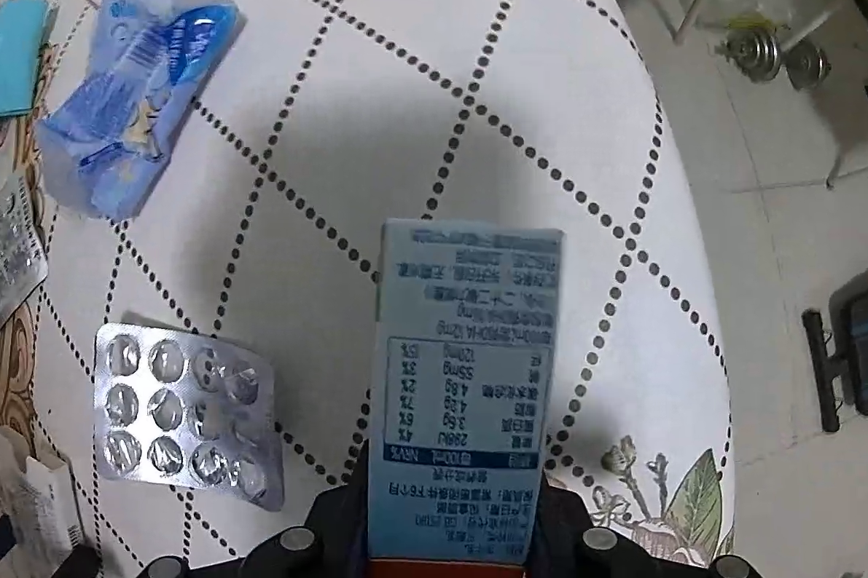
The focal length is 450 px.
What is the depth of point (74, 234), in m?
0.140
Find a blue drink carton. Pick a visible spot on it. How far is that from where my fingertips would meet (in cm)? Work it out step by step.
Where the fingertips would meet: pixel (451, 464), depth ≈ 12.9 cm
Blue drink carton: pixel (463, 383), depth ≈ 7.5 cm
Ahead = object depth - fingertip depth = 7.5 - 12.9 = -5.4 cm
Right of the fingertips ≈ 0.2 cm
Down from the fingertips ≈ -2.9 cm
Total distance = √(ahead² + right² + down²) = √((-5.4)² + 0.2² + (-2.9)²) = 6.1 cm
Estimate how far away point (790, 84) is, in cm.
73.2
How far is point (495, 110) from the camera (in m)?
0.119
